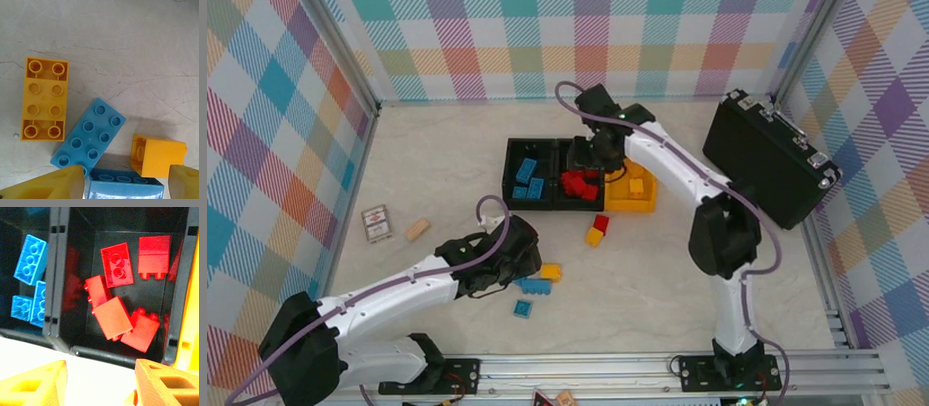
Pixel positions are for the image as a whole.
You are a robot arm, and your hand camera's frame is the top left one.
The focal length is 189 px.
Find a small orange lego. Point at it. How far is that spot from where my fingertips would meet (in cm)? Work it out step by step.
Where the fingertips would meet: at (126, 175), depth ≈ 9.3 cm
Small orange lego: at (158, 155), depth ≈ 15.7 cm
Ahead = object depth − fingertip depth = 15.7 − 9.3 = 6.4 cm
Right of the fingertips ≈ 2.8 cm
Down from the fingertips ≈ 0.8 cm
Straight-line distance = √(ahead² + right² + down²) = √(6.4² + 2.8² + 0.8²) = 7.0 cm
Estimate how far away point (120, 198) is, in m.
0.147
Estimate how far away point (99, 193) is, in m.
0.143
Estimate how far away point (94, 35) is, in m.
0.173
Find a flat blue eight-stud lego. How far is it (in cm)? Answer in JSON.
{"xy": [89, 132], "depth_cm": 15.2}
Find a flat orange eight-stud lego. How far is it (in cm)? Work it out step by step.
Position in the image: (45, 99)
Opposite edges: (42, 140), (47, 59)
Apparent span = √((47 − 42)² + (140 − 59)²) = 81 px
Physical span ≈ 6.2 cm
Depth = focal length × physical span ÷ apparent span = 189 × 6.2 ÷ 81 = 14.5 cm
